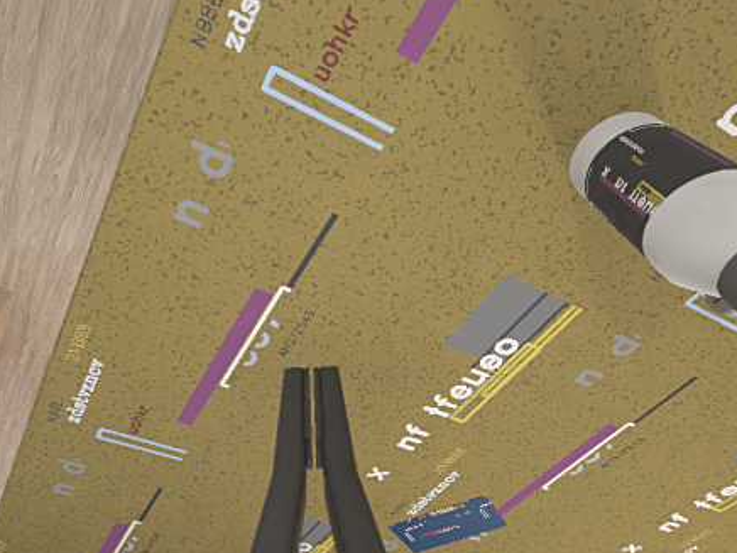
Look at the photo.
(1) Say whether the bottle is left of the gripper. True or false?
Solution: False.
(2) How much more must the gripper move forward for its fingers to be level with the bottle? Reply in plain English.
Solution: About 4.3 centimetres, forward only.
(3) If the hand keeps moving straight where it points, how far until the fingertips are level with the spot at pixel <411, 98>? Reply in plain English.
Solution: 12.1 centimetres along the approach axis.
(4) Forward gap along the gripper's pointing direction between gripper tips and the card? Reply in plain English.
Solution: 11.6 centimetres forward.
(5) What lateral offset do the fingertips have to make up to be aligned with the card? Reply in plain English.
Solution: Maybe 11.5 centimetres right.
